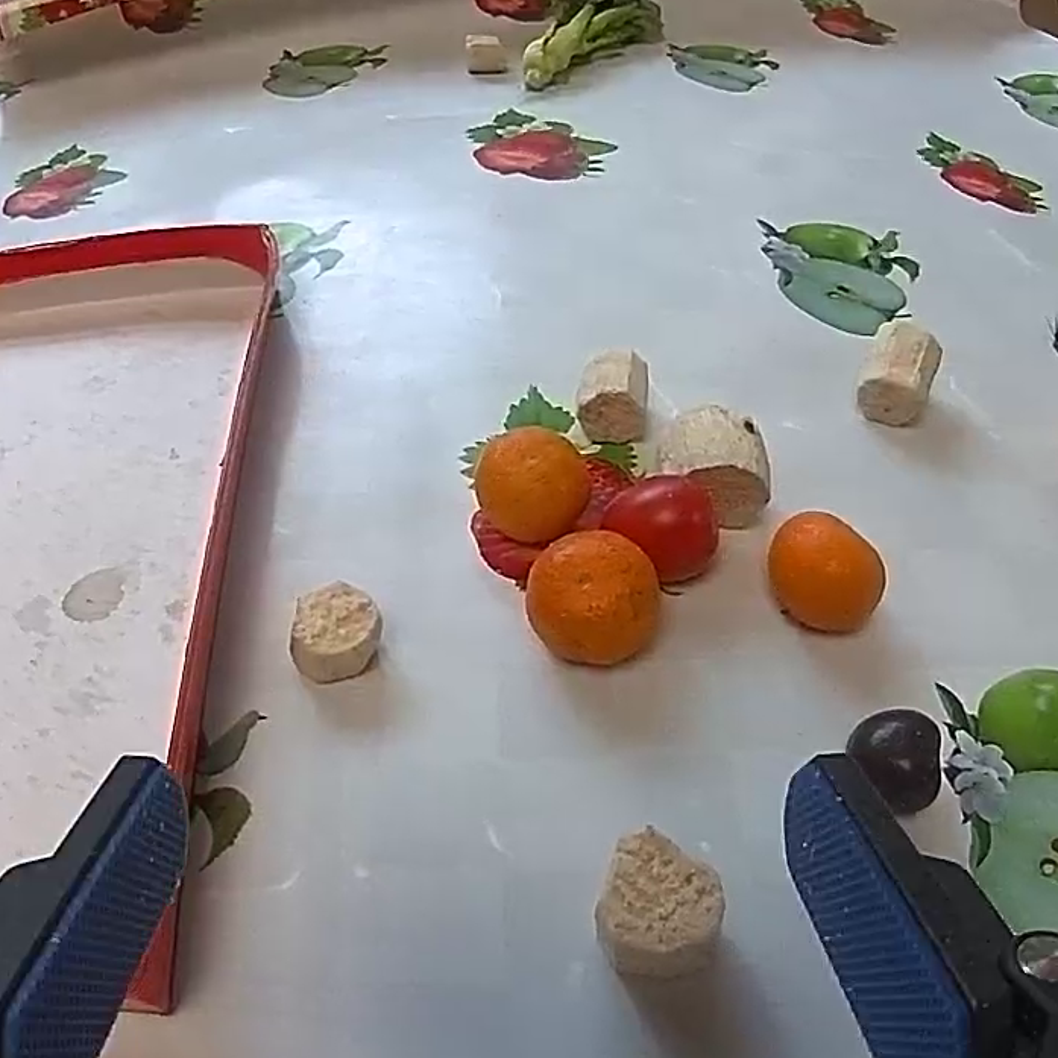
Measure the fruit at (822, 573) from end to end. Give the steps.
Physical span ≈ 3.1 cm
Edges: (792, 619), (852, 529)
Apparent span = sqrt((852 - 792)^2 + (619 - 529)^2) = 108 px
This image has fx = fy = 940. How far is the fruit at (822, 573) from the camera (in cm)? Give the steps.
Distance from the camera = focal length * physical span / apparent span = 940 * 3.1 / 108 = 27.0 cm
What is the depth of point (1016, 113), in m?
0.541
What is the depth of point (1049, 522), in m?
0.290
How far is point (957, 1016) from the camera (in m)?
0.068
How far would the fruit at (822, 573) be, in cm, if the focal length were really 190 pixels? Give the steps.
Distance from the camera = focal length * physical span / apparent span = 190 * 3.1 / 108 = 5.5 cm
